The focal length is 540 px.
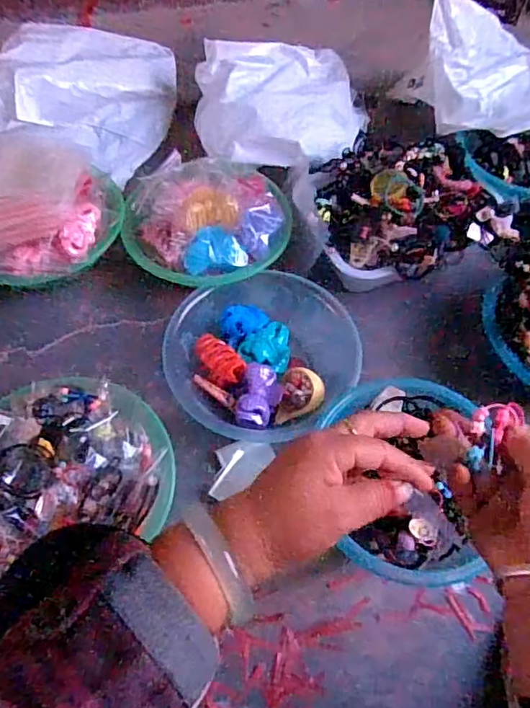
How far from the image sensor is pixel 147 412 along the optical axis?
61.6 centimetres

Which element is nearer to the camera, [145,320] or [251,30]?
[145,320]

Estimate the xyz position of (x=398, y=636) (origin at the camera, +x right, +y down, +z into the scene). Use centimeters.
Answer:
(18.2, 38.5, 73.9)

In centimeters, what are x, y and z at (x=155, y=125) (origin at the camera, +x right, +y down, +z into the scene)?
(-19.9, -41.3, 98.1)

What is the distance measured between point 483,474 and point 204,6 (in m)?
1.28

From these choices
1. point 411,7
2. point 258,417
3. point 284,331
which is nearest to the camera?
point 258,417

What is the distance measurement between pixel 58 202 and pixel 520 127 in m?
0.73

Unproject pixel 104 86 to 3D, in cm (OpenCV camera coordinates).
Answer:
(-26.6, -44.4, 90.1)

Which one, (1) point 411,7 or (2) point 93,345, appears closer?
(2) point 93,345

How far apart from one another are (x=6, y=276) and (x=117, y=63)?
1.528 feet

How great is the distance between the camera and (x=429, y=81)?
89.6 cm

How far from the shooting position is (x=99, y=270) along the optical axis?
2.472 feet

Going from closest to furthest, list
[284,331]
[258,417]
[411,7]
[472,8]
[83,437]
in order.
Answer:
[83,437] < [258,417] < [284,331] < [472,8] < [411,7]

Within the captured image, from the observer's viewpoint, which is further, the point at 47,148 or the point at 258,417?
the point at 47,148

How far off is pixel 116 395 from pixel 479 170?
2.069 ft

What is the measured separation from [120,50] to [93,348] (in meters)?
0.57

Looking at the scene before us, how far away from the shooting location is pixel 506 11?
1.24 meters

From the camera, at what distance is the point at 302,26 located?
1.29 m

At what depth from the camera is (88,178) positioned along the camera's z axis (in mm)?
743

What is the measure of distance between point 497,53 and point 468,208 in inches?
14.72

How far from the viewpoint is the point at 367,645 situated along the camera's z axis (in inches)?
29.06

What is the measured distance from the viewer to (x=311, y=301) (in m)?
0.74

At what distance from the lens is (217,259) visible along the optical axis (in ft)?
2.38
